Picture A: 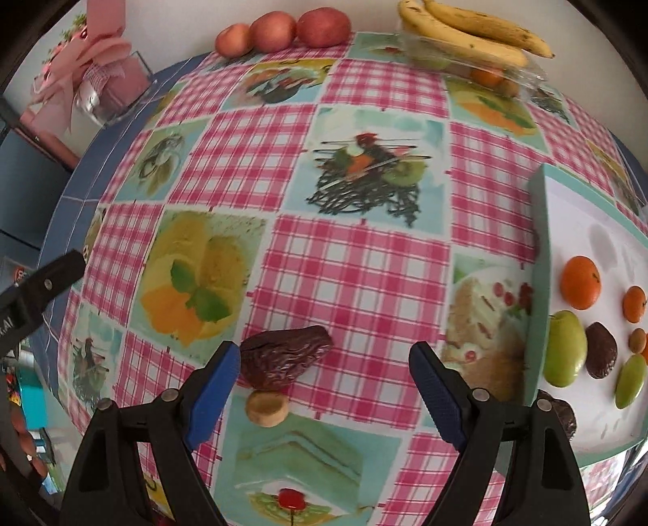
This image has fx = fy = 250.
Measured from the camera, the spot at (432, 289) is 5.8 inches away.
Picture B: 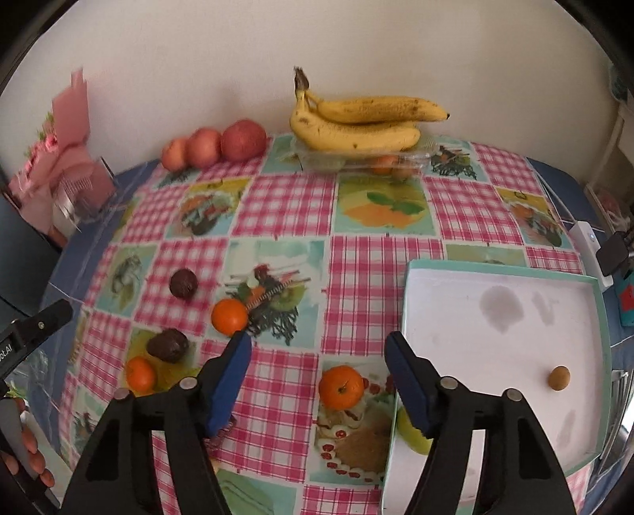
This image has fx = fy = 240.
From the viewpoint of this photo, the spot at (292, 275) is 10.0 inches away.
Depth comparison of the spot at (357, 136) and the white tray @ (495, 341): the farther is the spot at (357, 136).
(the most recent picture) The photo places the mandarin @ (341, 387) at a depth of 6.6 inches.
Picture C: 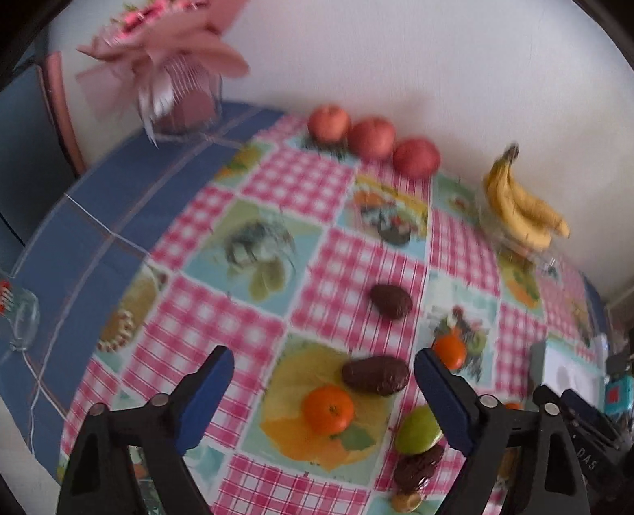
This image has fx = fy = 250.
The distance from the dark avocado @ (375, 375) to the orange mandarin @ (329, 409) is 1.9 inches.
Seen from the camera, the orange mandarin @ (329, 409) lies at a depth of 6.2 inches.
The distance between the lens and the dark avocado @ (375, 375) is 7.1 inches.
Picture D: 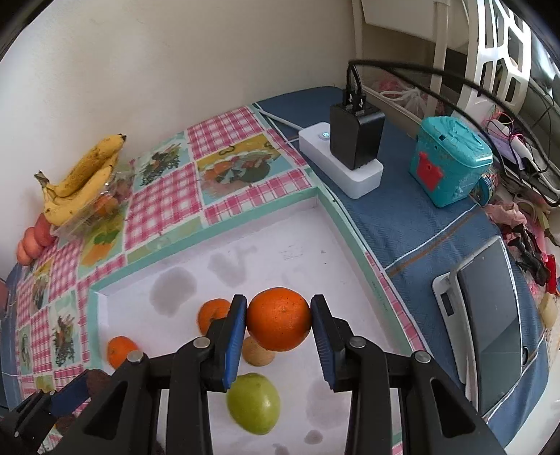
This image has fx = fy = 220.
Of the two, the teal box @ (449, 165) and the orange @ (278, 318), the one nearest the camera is the orange.
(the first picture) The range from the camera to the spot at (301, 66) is 9.0 inches.
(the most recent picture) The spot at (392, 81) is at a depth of 13.8 inches.
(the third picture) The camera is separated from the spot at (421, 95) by 13.5 inches.
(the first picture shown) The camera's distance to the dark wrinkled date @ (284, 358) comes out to 5.0 inches.
